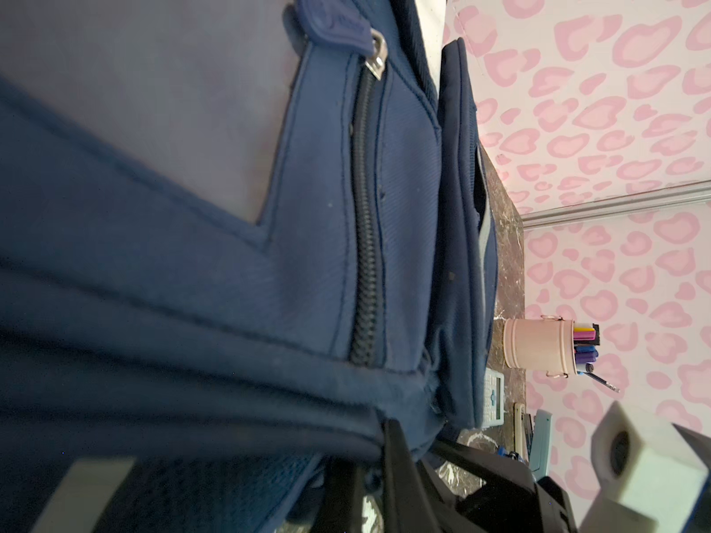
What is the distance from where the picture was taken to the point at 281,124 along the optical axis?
2.83 inches

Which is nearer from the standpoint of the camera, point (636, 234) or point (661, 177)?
point (661, 177)

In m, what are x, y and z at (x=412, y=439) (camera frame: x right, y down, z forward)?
(0.023, 0.063, 0.116)

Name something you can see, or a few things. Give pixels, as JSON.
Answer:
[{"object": "bag", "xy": [187, 276]}]

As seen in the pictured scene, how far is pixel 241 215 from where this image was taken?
0.06m

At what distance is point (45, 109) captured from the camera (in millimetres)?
47

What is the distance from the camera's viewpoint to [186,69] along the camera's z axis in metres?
0.06

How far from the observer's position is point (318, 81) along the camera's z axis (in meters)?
0.08

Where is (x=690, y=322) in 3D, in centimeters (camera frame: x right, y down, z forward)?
(69.8, 10.9, 58.4)

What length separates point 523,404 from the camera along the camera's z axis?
1.999ft

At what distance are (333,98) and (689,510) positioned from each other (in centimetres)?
17.9

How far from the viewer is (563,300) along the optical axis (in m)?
0.74

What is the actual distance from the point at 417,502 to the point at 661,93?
700mm

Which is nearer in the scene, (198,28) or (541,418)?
(198,28)

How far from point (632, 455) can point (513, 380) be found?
1.838 ft

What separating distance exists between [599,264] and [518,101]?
1.516ft

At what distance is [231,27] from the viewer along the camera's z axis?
6.8 cm

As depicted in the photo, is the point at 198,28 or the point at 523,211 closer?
the point at 198,28
